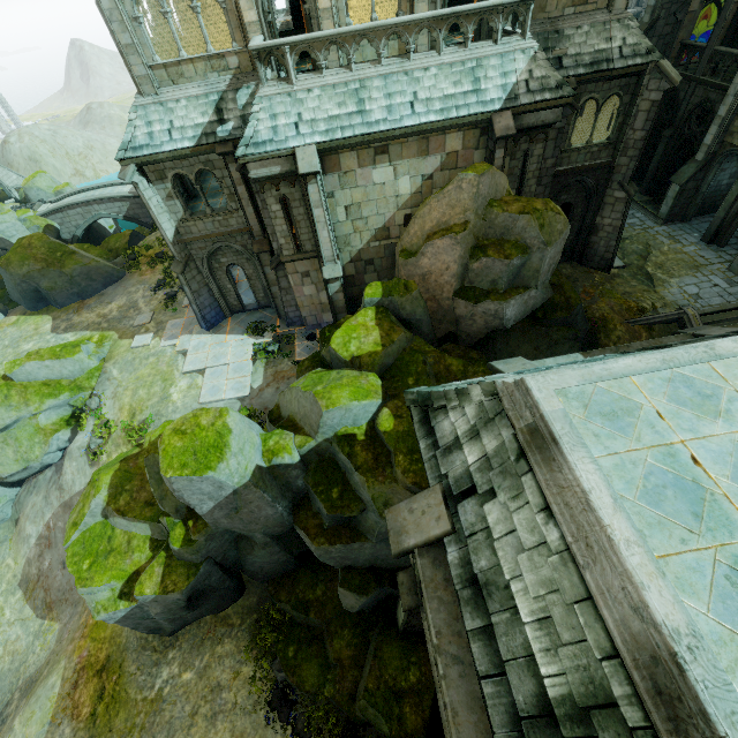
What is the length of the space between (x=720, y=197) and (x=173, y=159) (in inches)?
1193

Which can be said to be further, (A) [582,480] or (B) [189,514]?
(B) [189,514]

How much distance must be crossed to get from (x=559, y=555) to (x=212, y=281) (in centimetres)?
1928

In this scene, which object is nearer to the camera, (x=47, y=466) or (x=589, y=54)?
(x=589, y=54)

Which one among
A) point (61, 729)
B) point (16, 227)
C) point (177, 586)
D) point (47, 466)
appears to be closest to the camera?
point (177, 586)

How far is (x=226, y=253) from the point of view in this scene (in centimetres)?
1814

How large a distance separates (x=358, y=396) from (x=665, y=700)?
8.62 metres

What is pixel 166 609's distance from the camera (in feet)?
36.8

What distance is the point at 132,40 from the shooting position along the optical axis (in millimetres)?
12711

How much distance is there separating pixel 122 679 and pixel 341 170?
20168mm

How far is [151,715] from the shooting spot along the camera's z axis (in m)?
12.6

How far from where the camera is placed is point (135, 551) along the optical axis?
39.1 feet

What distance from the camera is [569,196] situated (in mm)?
18453

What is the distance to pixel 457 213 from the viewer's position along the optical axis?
42.5 ft

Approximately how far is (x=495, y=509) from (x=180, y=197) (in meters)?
17.4

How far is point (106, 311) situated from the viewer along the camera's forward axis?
23281 mm

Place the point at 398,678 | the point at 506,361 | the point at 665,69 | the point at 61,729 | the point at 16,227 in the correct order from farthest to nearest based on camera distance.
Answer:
the point at 16,227
the point at 665,69
the point at 61,729
the point at 398,678
the point at 506,361

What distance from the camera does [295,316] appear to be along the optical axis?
1911 centimetres

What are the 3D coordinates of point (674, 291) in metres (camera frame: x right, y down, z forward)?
(15.85, -4.04, 19.17)

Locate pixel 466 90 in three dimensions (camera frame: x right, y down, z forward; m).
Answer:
(3.33, -9.52, 12.61)

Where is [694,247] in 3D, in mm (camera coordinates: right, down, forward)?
(18815, -7026, 21312)

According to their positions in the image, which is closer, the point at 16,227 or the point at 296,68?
the point at 296,68

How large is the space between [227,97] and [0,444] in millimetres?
19910
